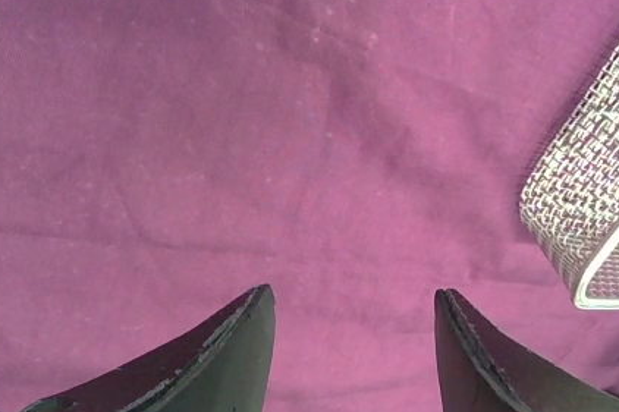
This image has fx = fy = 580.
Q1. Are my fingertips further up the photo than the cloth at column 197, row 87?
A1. no

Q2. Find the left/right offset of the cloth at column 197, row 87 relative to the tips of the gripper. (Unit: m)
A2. left: 0.059 meters

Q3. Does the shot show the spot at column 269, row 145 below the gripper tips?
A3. no

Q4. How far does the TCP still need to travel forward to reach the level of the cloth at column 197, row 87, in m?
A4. 0.086 meters

